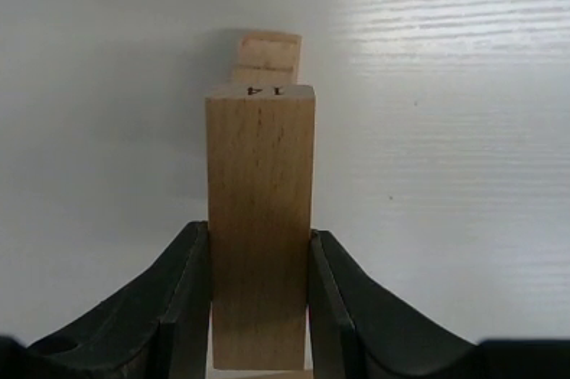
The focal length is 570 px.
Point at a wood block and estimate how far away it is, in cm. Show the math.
Pixel: (259, 124)
Endpoints: (209, 226), (309, 226)
Span in pixels = 309 − 209 = 100 px
Physical span ≈ 2.3 cm
Distance from the camera = focal length × physical span / span in pixels = 570 × 2.3 / 100 = 13.1 cm
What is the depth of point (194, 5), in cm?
28.6
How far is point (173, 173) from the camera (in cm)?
30.8
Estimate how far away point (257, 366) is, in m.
0.146
